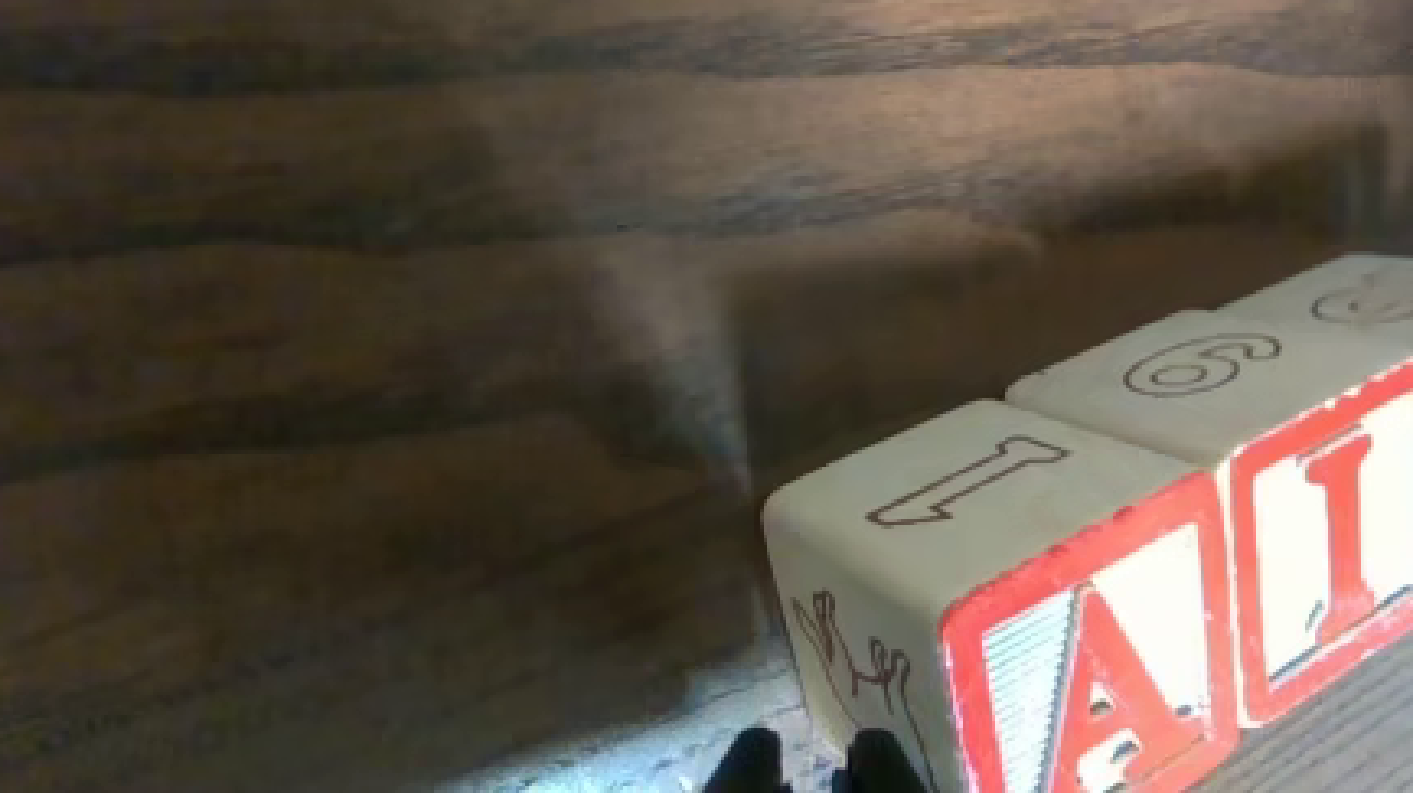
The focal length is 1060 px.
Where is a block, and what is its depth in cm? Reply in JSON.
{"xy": [1000, 549], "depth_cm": 8.3}
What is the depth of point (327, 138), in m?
0.079
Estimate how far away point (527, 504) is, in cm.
9.2
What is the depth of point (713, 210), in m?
0.095
